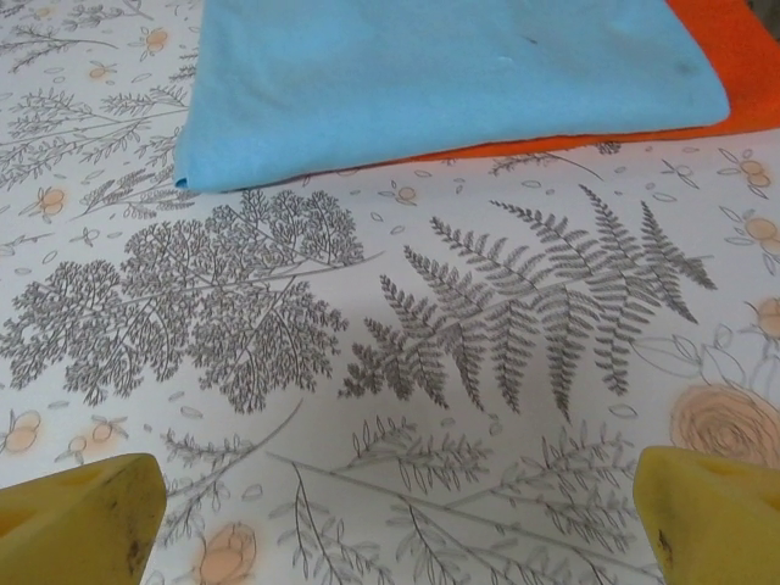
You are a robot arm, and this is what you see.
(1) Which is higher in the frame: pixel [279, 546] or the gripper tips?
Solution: the gripper tips
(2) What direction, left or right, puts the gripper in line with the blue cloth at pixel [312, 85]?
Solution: left
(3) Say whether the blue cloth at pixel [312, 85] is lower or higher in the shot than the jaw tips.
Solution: higher
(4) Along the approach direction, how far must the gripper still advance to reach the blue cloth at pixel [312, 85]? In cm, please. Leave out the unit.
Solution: 16.0
